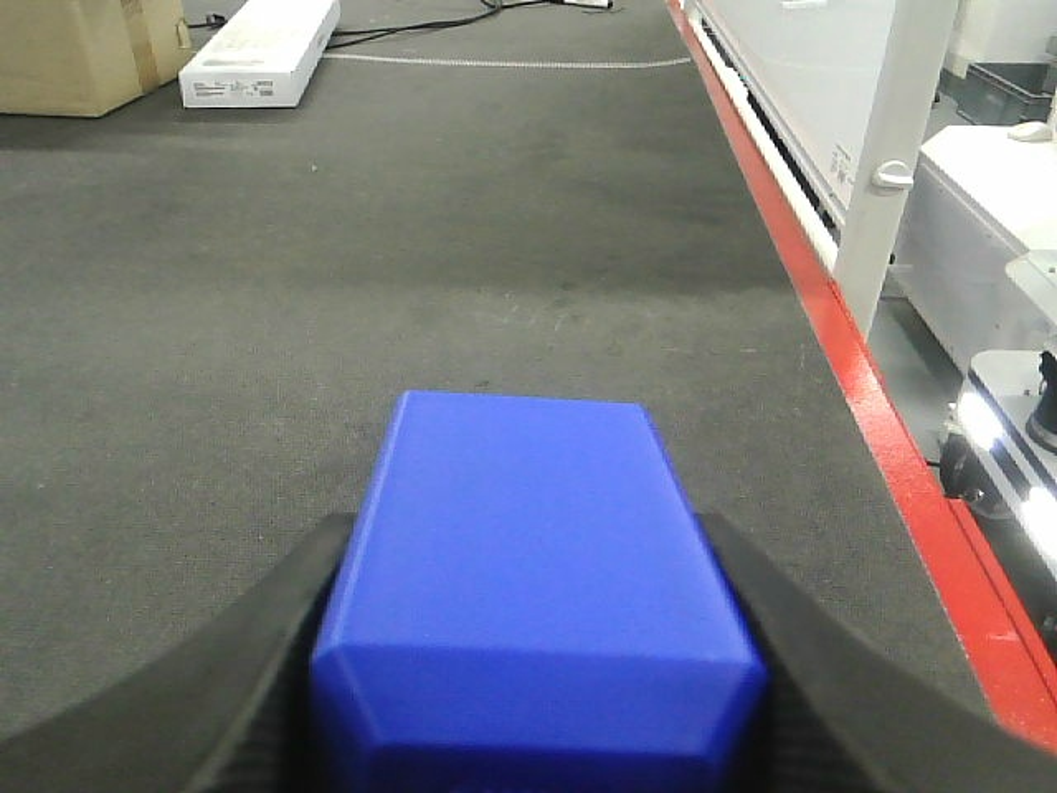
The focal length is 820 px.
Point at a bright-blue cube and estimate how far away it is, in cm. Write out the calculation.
Pixel: (534, 635)
Edges: (334, 592), (729, 592)
Apparent size = 729 − 334 = 395 px
Physical size ≈ 4.5 cm
Distance = focal length × physical size ÷ apparent size = 820 × 4.5 ÷ 395 = 9.3 cm
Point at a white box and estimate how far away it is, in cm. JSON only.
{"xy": [258, 61], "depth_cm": 105.2}
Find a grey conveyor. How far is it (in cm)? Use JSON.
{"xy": [228, 284], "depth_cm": 64.6}
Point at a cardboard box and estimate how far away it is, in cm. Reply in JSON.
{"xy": [75, 56], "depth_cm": 95.8}
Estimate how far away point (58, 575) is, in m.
0.395
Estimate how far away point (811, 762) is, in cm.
7.4
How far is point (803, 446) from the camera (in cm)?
47.9
